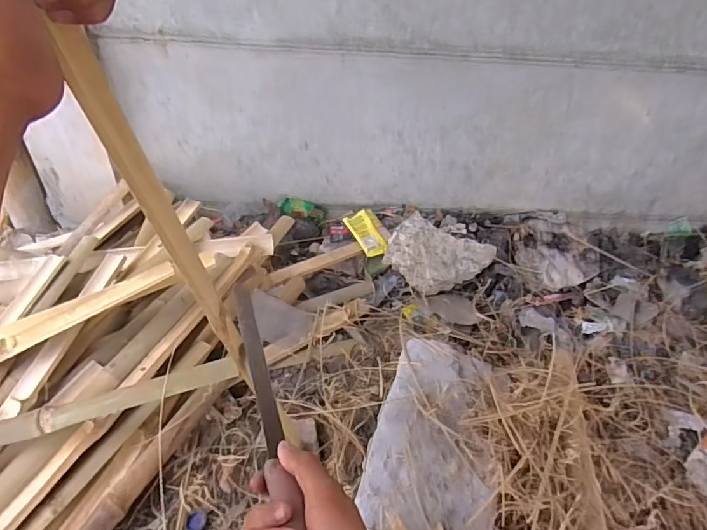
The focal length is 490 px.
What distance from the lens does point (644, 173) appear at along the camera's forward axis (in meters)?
1.183

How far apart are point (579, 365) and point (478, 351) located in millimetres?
195

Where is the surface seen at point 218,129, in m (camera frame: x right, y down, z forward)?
(-0.303, -0.303, 1.101)

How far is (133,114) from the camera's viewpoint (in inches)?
42.09

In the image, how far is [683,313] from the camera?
1098 mm

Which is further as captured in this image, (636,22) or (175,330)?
(636,22)

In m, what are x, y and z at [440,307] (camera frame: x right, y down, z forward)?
(0.189, 0.092, 1.065)

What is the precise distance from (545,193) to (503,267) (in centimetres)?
24.0

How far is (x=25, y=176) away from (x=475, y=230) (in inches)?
40.80

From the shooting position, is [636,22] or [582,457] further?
[636,22]

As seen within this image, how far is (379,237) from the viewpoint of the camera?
1.150 meters

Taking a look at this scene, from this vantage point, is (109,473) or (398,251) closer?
(109,473)

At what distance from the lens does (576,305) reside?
1111mm

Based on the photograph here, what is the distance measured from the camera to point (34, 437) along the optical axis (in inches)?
26.02

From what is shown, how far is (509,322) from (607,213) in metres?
0.455

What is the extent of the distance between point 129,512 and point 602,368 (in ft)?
2.880

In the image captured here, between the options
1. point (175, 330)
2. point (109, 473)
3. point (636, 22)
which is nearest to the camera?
point (109, 473)

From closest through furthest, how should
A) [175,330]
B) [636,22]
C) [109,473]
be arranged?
[109,473], [175,330], [636,22]

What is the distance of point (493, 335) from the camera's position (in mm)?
1013

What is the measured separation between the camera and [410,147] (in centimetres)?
113.1

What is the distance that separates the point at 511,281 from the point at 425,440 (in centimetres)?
50.1

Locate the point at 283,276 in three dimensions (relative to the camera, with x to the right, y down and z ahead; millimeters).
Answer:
(-142, 24, 1002)

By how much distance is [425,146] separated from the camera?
113.1 cm
